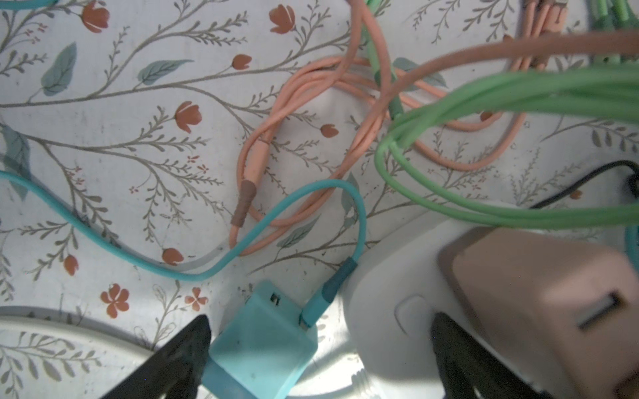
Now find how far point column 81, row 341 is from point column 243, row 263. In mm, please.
100
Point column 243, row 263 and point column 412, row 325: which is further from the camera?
point column 243, row 263
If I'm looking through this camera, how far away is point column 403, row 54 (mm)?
129
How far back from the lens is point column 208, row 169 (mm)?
127
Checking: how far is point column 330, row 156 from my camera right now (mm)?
128
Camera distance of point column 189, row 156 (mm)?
127
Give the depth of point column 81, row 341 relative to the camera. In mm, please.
126
